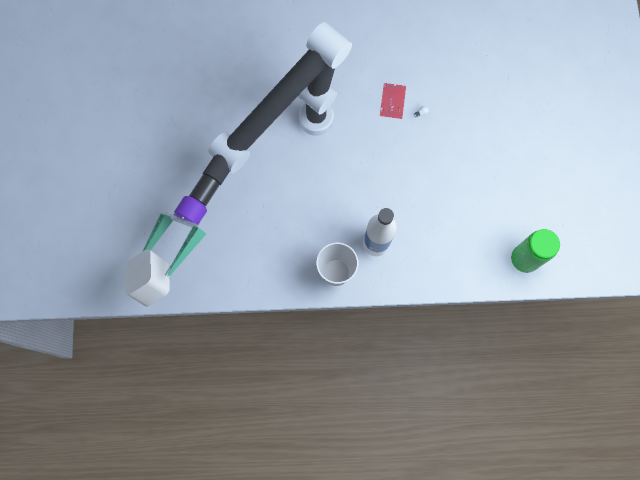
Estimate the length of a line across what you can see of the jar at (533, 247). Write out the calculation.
True size ≈ 6.4 cm
Endpoints: (527, 238), (544, 263)
Size in the image = √((544 − 527)² + (263 − 238)²) = 30 px
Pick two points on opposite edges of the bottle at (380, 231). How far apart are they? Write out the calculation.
True size ≈ 5.5 cm
Endpoints: (367, 226), (392, 237)
Size in the image = √((392 − 367)² + (237 − 226)²) = 27 px
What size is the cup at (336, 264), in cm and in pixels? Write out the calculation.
True size ≈ 8.7 cm
Endpoints: (317, 264), (357, 264)
Size in the image = 357 − 317 = 40 px
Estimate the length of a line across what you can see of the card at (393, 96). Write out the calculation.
True size ≈ 8.3 cm
Endpoints: (390, 117), (395, 84)
Size in the image = √((395 − 390)² + (117 − 84)²) = 33 px
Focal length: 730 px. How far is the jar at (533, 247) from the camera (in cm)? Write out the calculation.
Depth = focal length × true size ÷ size in the image = 730 × 6.4 ÷ 30 = 155.7 cm
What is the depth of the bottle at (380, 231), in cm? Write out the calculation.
Depth = focal length × true size ÷ size in the image = 730 × 5.5 ÷ 27 = 148.7 cm
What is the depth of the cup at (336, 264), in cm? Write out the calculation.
Depth = focal length × true size ÷ size in the image = 730 × 8.7 ÷ 40 = 158.8 cm
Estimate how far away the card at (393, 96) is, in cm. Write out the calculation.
Depth = focal length × true size ÷ size in the image = 730 × 8.3 ÷ 33 = 183.6 cm
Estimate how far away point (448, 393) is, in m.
2.360
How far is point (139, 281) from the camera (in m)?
1.466
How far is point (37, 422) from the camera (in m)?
2.326
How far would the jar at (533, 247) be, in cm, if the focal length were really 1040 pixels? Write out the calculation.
Depth = focal length × true size ÷ size in the image = 1040 × 6.4 ÷ 30 = 221.9 cm
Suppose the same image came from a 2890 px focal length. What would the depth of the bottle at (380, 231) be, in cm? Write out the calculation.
Depth = focal length × true size ÷ size in the image = 2890 × 5.5 ÷ 27 = 588.7 cm
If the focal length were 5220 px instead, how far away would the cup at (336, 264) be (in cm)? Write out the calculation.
Depth = focal length × true size ÷ size in the image = 5220 × 8.7 ÷ 40 = 1135.3 cm
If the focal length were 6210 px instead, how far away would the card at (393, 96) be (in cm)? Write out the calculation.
Depth = focal length × true size ÷ size in the image = 6210 × 8.3 ÷ 33 = 1561.9 cm
